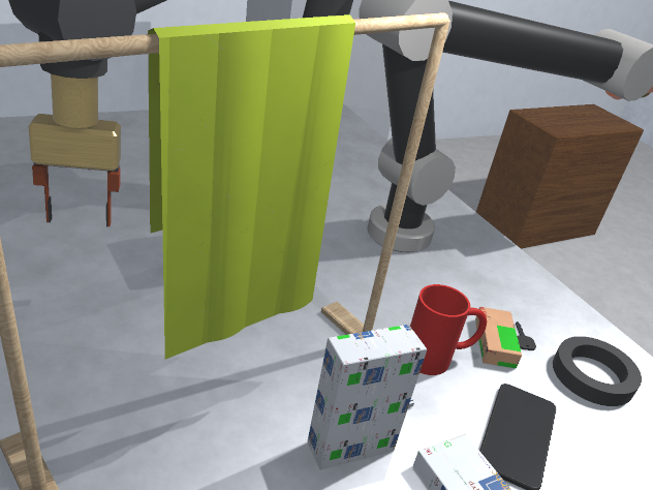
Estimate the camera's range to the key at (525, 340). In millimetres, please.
In this image, the depth of the key at (525, 340) is roughly 917 mm.
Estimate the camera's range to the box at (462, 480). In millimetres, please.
In this image, the depth of the box at (462, 480) is roughly 663 mm.
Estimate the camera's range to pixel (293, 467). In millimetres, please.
In this image, the depth of pixel (293, 467) is roughly 675 mm.
